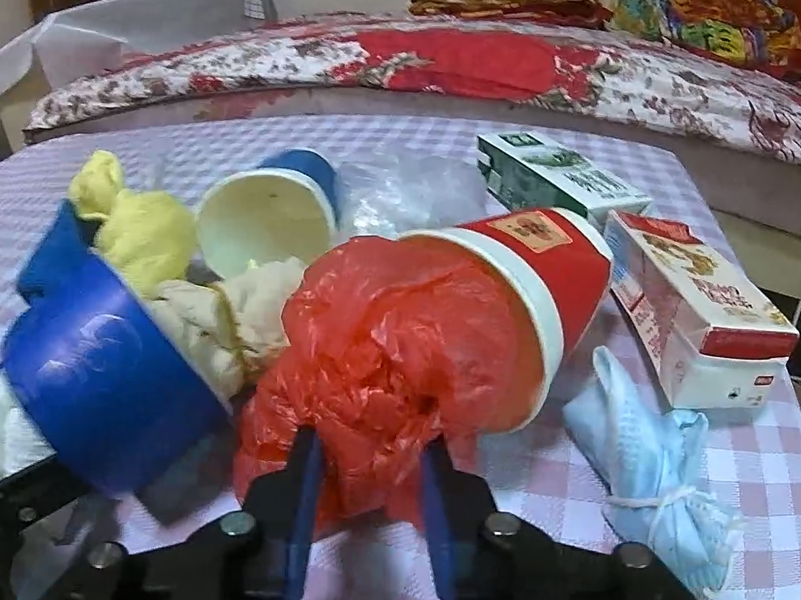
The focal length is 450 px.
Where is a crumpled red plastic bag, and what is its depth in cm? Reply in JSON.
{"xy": [383, 347], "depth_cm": 11.0}
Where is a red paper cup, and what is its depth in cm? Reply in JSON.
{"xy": [542, 275], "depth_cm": 12.8}
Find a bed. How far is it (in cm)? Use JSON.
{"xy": [433, 58], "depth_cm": 45.6}
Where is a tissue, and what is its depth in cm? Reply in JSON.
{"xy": [6, 426], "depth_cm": 11.1}
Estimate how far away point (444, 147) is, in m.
0.38
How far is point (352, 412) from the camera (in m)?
0.11
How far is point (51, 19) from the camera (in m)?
0.71
